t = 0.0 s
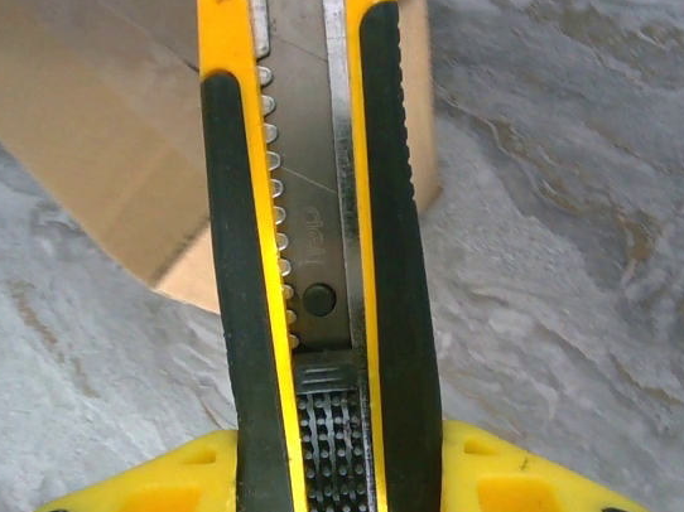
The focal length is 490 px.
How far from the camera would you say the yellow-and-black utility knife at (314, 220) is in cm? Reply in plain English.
The camera is 8.0cm from the yellow-and-black utility knife at (314, 220).
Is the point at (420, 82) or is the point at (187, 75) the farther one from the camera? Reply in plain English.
The point at (420, 82) is the more distant one.
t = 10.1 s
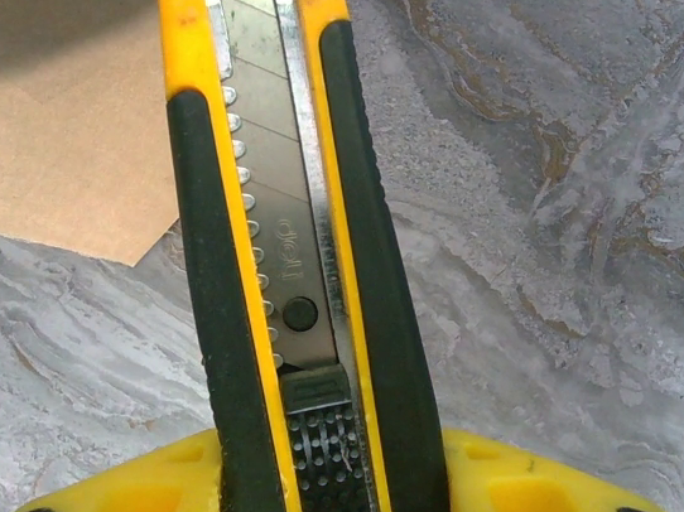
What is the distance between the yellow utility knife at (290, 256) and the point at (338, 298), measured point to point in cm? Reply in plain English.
About 1.0cm, straight-line.
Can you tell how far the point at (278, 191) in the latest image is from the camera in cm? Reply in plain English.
The camera is 7.8cm from the point at (278, 191) in the latest image.
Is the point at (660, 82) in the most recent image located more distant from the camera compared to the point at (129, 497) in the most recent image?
Yes
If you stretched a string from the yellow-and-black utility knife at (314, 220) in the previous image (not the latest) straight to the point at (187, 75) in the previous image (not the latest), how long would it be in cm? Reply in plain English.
Somewhere around 11.5cm.
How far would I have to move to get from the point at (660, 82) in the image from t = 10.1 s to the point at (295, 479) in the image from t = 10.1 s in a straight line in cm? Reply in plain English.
Estimated: 28.1cm.
